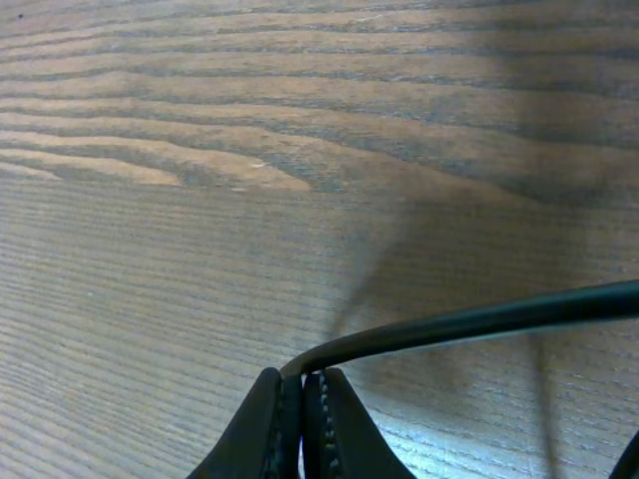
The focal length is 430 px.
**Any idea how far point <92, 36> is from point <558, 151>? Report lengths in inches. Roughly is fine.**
The distance is about 9 in.

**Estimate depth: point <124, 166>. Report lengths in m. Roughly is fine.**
It's roughly 0.20 m from the lens.

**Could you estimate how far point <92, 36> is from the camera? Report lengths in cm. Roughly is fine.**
The camera is 22 cm from point <92, 36>.

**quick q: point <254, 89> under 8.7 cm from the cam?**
no

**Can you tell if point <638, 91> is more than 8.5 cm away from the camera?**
yes

